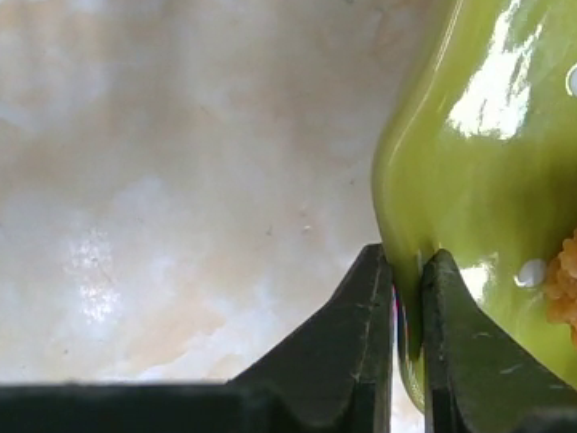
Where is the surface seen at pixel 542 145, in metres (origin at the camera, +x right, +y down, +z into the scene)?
(0.054, -0.015, 0.140)

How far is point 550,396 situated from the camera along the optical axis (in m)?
0.072

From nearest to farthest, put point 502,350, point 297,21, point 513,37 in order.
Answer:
1. point 502,350
2. point 513,37
3. point 297,21

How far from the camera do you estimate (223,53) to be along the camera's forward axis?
19.8 centimetres

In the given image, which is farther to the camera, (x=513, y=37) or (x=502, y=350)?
(x=513, y=37)

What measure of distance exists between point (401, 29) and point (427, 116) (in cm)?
9.5

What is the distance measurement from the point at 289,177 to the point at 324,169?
0.46 inches

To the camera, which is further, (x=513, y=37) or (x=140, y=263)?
(x=140, y=263)

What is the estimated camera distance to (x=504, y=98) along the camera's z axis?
13.2cm

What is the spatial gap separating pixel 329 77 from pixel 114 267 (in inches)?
3.27

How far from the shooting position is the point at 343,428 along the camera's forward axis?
0.202 ft

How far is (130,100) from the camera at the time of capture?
195 mm

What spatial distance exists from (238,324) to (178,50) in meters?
0.087

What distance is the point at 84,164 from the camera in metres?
0.198

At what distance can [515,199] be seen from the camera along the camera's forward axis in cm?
14.4

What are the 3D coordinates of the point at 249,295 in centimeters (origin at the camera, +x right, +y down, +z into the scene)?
(-1.1, 2.5, 22.5)

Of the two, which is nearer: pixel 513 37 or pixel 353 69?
pixel 513 37

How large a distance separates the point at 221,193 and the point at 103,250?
0.120 ft

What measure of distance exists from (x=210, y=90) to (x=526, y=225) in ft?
0.323

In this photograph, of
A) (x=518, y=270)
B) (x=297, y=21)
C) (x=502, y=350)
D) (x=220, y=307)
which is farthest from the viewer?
(x=220, y=307)

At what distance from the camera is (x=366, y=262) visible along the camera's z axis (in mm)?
133

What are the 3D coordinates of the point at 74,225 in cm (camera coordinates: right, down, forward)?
(-5.7, 0.2, 20.2)

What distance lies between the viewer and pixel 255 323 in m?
0.229
